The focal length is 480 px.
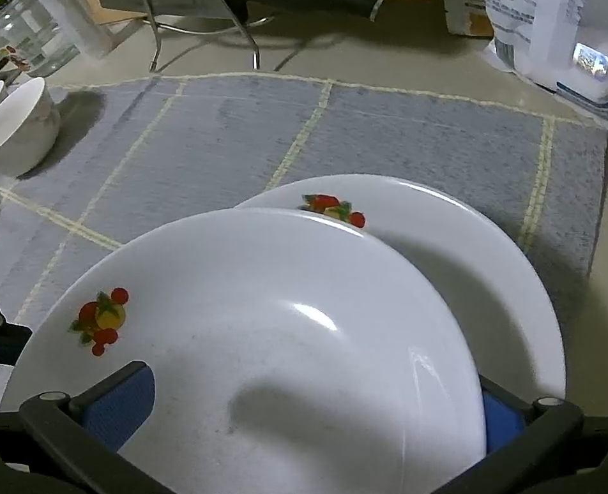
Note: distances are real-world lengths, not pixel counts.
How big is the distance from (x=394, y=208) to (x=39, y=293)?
261 millimetres

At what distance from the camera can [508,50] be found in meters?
0.243

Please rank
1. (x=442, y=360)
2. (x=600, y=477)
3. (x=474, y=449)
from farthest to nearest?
(x=442, y=360), (x=474, y=449), (x=600, y=477)

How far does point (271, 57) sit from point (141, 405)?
30.4 cm

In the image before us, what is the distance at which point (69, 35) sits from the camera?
1.554ft

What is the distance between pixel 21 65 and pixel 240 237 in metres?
0.563

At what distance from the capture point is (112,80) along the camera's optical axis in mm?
447

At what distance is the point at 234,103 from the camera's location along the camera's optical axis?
0.334 metres

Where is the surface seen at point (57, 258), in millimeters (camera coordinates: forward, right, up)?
(317, -182, -7)

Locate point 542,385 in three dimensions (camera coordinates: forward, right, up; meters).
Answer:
(0.120, 0.069, -0.039)

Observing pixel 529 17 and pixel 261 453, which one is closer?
pixel 261 453

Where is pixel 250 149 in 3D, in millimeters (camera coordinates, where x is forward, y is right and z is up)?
(299, -34, 63)

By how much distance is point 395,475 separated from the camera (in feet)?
0.404

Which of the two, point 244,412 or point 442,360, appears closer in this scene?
point 442,360

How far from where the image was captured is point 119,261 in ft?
0.581

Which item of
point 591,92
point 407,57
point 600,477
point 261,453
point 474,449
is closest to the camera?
point 600,477

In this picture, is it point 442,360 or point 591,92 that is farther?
point 591,92

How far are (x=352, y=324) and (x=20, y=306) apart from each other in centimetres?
27.5

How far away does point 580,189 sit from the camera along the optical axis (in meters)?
0.201

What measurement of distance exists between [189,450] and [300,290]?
69 millimetres

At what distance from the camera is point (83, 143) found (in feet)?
1.287

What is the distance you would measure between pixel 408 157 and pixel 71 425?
8.50 inches

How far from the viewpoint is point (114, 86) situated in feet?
1.421
